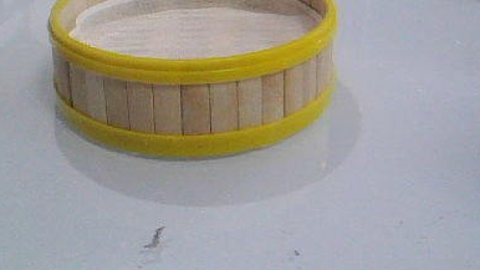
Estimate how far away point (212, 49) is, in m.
0.489
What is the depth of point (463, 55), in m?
0.550
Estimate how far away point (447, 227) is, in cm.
34.4
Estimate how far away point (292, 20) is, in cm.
53.3
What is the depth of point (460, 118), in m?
0.453
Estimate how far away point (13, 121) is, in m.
0.451
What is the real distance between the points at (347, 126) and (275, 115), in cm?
6.5
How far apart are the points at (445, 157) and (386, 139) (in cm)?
4.1
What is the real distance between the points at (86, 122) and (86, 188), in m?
0.053
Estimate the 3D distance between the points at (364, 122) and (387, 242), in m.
0.124
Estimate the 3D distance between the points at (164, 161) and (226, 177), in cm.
4.3
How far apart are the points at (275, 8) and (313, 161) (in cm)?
18.8
